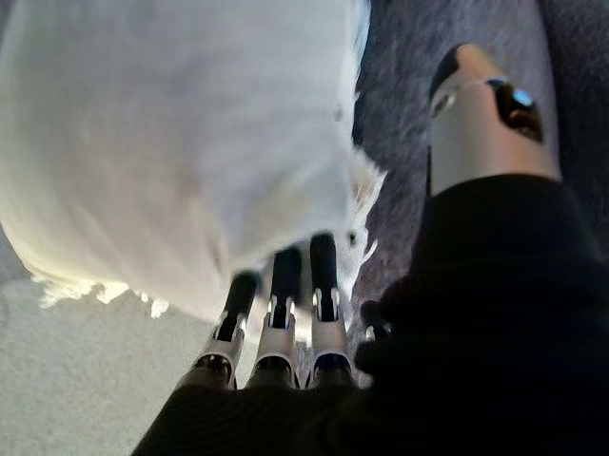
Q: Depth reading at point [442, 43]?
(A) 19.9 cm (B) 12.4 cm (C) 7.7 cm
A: A
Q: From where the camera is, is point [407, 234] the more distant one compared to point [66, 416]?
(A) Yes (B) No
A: B
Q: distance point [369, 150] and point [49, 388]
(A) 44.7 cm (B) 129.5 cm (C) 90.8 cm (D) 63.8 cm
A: A
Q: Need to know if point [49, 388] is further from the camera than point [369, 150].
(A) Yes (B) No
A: A
